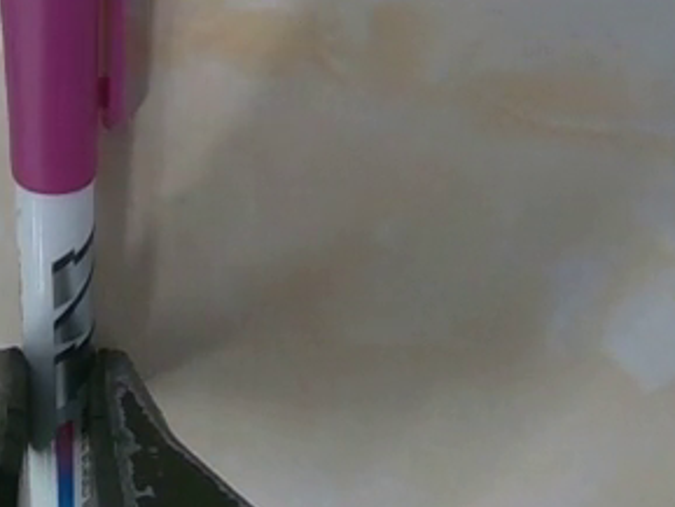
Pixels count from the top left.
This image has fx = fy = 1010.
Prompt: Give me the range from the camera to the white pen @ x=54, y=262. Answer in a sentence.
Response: It's about 126 mm away.

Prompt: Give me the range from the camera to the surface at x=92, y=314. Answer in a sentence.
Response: It's about 137 mm away.

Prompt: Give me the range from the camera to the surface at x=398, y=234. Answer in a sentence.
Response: It's about 135 mm away.

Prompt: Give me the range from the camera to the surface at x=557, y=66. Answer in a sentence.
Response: It's about 124 mm away.

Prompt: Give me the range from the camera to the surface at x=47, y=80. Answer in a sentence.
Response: It's about 112 mm away.

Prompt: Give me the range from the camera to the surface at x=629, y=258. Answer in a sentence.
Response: It's about 135 mm away.

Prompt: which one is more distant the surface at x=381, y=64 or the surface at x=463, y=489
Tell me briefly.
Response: The surface at x=463, y=489.

